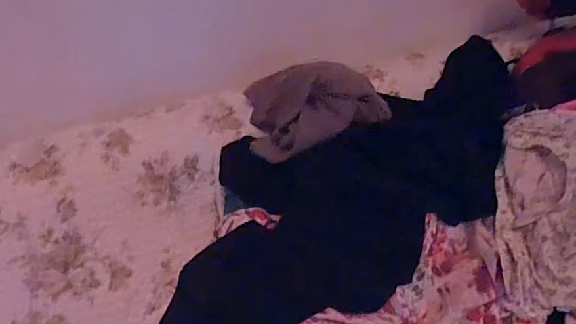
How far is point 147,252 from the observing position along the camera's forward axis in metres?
0.746

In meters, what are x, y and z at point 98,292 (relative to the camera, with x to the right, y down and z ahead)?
(-0.280, 0.192, 0.727)

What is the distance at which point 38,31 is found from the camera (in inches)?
32.10

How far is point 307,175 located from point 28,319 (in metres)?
0.450

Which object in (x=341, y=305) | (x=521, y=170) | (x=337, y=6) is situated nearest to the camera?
(x=341, y=305)

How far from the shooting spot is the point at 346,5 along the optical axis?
1057 mm

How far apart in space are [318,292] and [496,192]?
312 mm

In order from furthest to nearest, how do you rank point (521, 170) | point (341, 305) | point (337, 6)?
point (337, 6), point (521, 170), point (341, 305)

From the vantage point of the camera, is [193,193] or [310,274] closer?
[310,274]

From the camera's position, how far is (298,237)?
2.344ft

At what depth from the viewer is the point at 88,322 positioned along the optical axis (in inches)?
28.61

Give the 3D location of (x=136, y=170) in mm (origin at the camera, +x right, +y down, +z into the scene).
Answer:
(-224, 13, 724)

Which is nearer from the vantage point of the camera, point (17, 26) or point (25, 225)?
point (25, 225)

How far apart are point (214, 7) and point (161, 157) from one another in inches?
15.63

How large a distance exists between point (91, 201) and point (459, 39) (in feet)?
2.544

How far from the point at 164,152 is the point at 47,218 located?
0.187 metres

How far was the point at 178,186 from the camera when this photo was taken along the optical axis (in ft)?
2.486

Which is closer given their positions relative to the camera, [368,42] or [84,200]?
[84,200]

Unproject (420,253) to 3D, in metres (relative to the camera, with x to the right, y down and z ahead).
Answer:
(0.183, 0.126, 0.679)

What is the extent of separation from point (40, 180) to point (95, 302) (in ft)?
0.645

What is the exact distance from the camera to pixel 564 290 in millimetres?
649

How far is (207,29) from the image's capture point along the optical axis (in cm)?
100.1

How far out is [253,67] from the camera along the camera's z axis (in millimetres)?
1070
